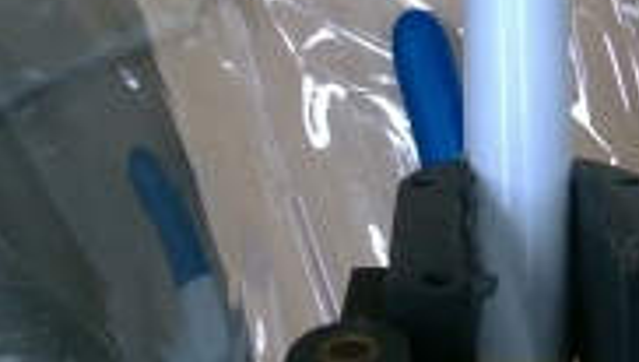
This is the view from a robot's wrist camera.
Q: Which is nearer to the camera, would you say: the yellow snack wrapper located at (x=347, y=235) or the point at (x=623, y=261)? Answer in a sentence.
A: I can't answer that: there isn't a yellow snack wrapper in the photo.
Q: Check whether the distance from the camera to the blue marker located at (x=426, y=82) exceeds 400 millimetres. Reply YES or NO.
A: NO
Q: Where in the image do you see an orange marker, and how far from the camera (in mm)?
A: The camera can't see the orange marker from here.
